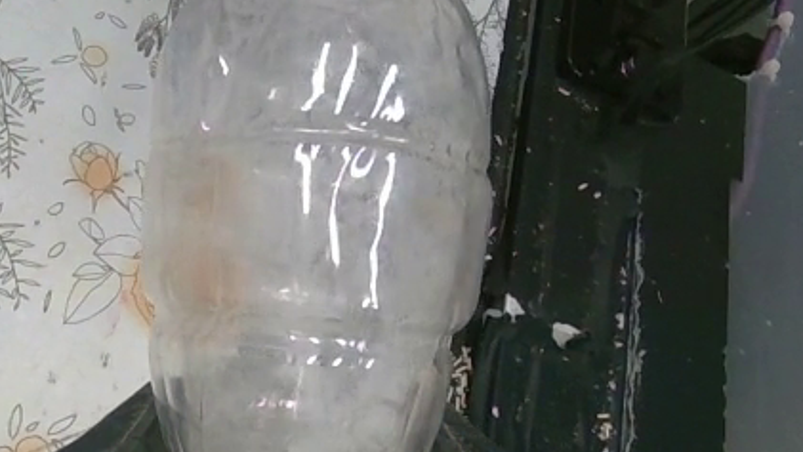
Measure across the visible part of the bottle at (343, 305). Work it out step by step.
Real size: about 4.5 cm
Opposite edges: (155, 305), (473, 305)
Size in the image = 473 - 155 = 318 px
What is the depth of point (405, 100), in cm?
9.5
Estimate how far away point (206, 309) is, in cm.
9.5
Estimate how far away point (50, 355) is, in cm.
25.2
